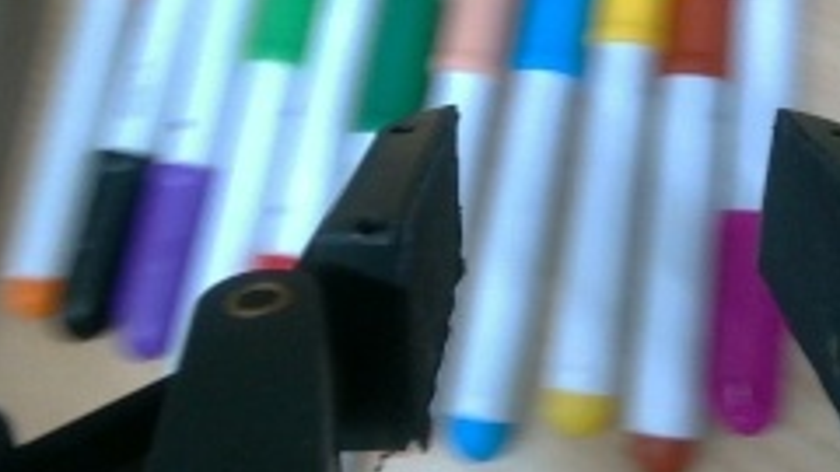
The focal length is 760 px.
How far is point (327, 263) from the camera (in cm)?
7.3
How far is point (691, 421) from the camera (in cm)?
16.2
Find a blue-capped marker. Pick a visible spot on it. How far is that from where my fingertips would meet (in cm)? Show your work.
Where the fingertips would meet: pixel (598, 179), depth: about 11.2 cm
Blue-capped marker: pixel (498, 309), depth: about 17.2 cm
Ahead = object depth - fingertip depth = 17.2 - 11.2 = 6.0 cm
Right of the fingertips: about -1.8 cm
Down from the fingertips: about 3.3 cm
Distance = sqrt(ahead^2 + right^2 + down^2) = sqrt(6.0^2 + (-1.8)^2 + 3.3^2) = 7.1 cm
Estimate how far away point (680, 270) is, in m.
0.168
